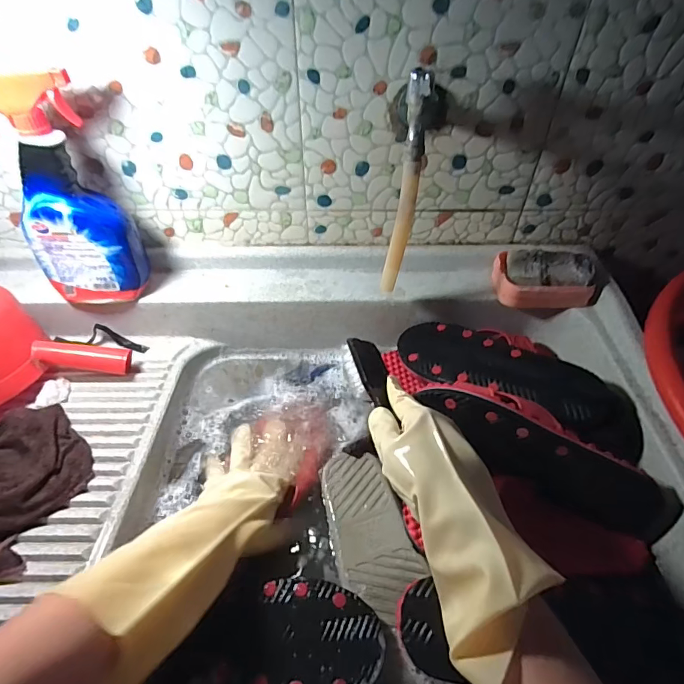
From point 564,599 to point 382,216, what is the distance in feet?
1.604

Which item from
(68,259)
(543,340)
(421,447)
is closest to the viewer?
(421,447)

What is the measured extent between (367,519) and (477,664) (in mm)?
222

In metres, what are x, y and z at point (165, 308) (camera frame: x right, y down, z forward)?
(-0.244, -0.046, 0.610)

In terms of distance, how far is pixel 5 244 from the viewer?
64.7cm

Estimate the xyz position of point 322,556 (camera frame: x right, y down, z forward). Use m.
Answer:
(-0.021, 0.232, 0.476)

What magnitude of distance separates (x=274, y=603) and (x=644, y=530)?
1.239 feet

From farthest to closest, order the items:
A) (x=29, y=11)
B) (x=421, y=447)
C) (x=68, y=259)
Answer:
(x=68, y=259) > (x=29, y=11) > (x=421, y=447)

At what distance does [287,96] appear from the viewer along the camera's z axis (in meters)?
0.500

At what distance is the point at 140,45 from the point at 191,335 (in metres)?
0.351

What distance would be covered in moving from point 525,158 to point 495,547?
46.4cm

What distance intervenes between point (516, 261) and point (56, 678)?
0.610 meters

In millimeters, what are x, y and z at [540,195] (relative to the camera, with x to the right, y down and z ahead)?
(265, -195, 588)

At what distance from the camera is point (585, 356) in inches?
22.32

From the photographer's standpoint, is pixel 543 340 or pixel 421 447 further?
pixel 543 340

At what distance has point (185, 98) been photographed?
19.70 inches

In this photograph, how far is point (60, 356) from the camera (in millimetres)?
562

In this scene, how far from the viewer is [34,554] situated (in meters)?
0.413

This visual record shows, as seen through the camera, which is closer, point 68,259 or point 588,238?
point 68,259

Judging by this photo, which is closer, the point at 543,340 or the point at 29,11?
the point at 29,11

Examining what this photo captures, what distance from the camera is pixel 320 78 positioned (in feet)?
1.595

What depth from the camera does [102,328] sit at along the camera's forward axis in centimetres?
63.1

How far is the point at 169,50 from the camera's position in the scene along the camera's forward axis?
1.529ft
